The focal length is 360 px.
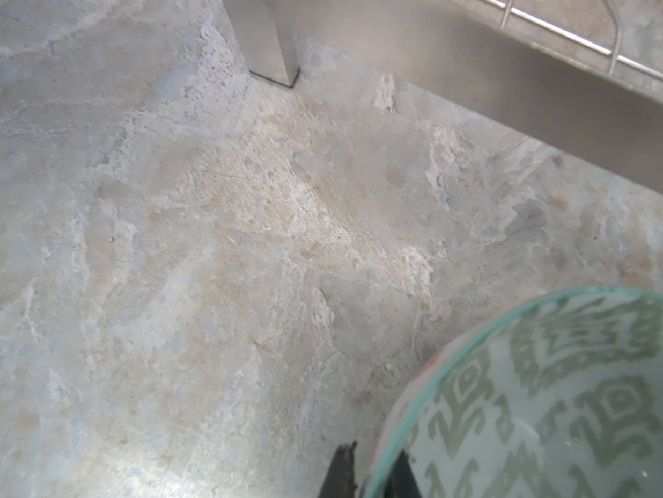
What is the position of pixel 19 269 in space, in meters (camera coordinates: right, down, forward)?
(-0.118, 0.008, 0.151)

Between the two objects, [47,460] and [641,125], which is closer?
[641,125]

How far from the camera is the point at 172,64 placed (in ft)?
0.539

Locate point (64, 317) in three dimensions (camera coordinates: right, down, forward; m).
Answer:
(-0.099, 0.024, 0.147)

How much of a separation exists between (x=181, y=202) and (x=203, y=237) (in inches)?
0.65

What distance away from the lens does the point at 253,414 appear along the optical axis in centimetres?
13.6

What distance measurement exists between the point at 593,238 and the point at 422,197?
0.244ft

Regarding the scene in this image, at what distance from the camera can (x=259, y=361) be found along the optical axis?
5.50 inches

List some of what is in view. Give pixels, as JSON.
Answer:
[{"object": "green geometric bowl", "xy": [608, 440]}]

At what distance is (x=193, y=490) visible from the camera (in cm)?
13.3

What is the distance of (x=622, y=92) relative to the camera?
0.080 meters

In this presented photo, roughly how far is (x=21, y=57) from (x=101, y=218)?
7.6 cm

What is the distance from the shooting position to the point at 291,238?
0.485 ft

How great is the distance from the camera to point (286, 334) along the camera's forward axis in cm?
14.1

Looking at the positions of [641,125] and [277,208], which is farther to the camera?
[277,208]

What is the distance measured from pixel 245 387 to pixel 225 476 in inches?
1.16

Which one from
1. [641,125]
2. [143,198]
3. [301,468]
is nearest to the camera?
[641,125]

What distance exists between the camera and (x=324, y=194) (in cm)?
15.0
